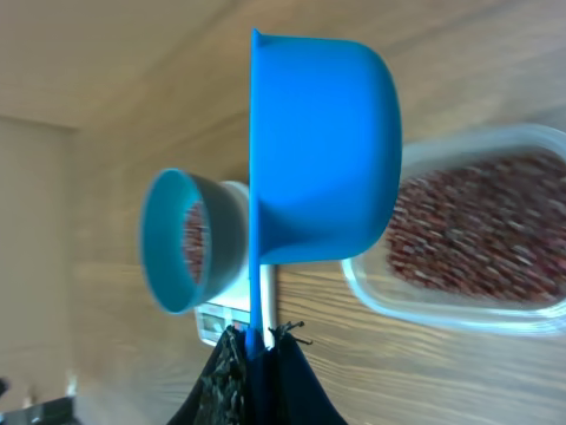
The estimated depth of pixel [140, 170] from the camera is 74.8 cm.
The direct distance between pixel [93, 102] and pixel [563, 368] works out to 96.4 cm.
The picture puts pixel [30, 83] at a depth of 77.9 cm.
